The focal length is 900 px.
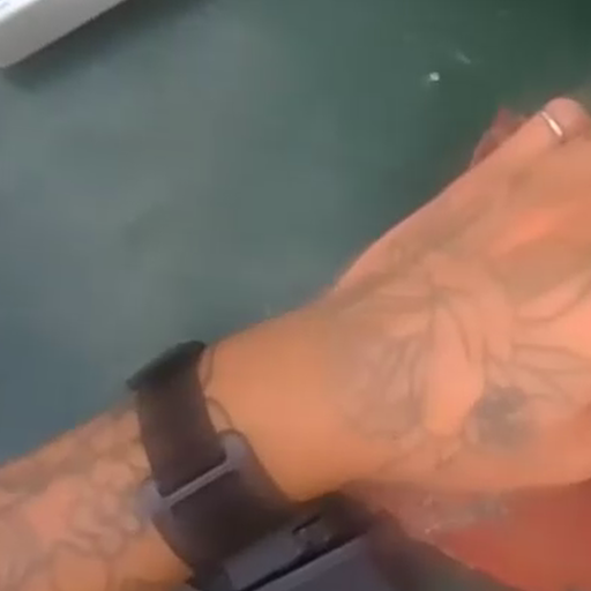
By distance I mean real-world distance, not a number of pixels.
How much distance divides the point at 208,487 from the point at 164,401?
29mm

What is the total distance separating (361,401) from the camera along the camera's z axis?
25.7 cm

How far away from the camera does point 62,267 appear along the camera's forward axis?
0.357 m

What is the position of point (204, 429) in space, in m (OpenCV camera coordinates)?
(-0.026, 0.038, 0.262)

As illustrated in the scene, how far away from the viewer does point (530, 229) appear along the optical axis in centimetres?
25.2

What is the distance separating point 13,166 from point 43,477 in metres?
0.143

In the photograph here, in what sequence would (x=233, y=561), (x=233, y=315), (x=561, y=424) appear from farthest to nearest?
(x=233, y=315) → (x=233, y=561) → (x=561, y=424)

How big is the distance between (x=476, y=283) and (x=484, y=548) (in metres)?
0.102

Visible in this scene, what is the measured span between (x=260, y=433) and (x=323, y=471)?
2.1 centimetres

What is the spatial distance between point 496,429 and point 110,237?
0.180 metres

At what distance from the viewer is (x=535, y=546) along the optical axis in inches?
11.77

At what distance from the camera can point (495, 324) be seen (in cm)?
24.4

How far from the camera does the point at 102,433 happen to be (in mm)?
276

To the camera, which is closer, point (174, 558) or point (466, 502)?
point (174, 558)

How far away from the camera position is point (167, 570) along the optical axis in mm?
268

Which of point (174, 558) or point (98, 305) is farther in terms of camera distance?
point (98, 305)

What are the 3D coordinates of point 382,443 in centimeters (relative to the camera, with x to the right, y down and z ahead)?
(2.5, 4.2, 25.7)

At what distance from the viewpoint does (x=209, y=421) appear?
10.32 inches

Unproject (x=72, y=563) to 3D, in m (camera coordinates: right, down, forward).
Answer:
(-0.064, 0.077, 0.265)

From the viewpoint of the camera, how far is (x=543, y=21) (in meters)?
0.347

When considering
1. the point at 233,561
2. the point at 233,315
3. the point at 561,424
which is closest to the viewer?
the point at 561,424

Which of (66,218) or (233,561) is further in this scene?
(66,218)

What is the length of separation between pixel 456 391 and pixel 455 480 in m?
0.028
